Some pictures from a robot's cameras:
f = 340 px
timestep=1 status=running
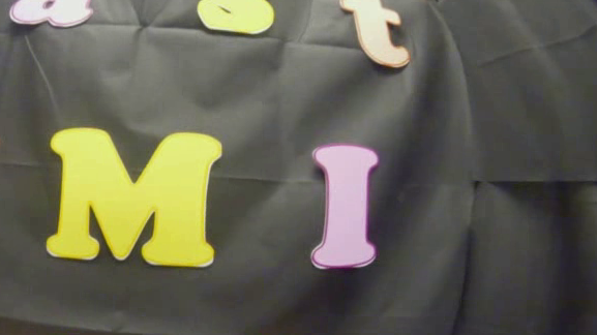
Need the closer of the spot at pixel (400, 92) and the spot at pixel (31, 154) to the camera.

Measured from the camera, the closer of the spot at pixel (400, 92) and the spot at pixel (31, 154) is the spot at pixel (31, 154).

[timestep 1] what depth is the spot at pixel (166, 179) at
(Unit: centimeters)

Seen from the camera, the spot at pixel (166, 179) lies at a depth of 63.5 centimetres.

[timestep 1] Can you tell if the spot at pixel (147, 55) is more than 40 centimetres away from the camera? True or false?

true

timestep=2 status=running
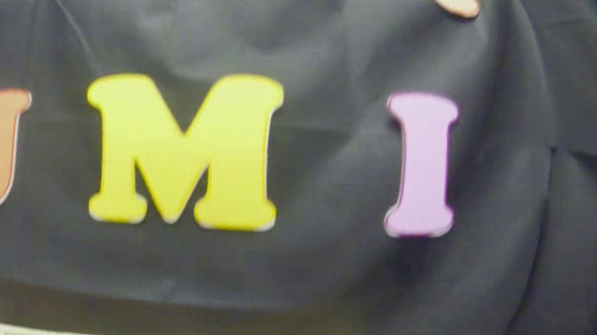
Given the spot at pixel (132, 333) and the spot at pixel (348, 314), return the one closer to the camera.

Comparing the spot at pixel (132, 333) with the spot at pixel (348, 314), the nearer to the camera is the spot at pixel (132, 333).

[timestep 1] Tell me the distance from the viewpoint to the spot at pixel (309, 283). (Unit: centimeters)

The spot at pixel (309, 283) lies at roughly 70.5 centimetres from the camera.

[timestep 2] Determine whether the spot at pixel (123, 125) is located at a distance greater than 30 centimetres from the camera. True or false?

true

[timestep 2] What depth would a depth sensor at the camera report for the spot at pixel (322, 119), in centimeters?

Relative to the camera, the spot at pixel (322, 119) sits at a depth of 64.1 centimetres.

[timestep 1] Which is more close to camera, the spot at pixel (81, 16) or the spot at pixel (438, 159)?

Of the spot at pixel (81, 16) and the spot at pixel (438, 159), the lower depth value goes to the spot at pixel (81, 16).

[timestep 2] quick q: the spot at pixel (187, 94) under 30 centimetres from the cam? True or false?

false

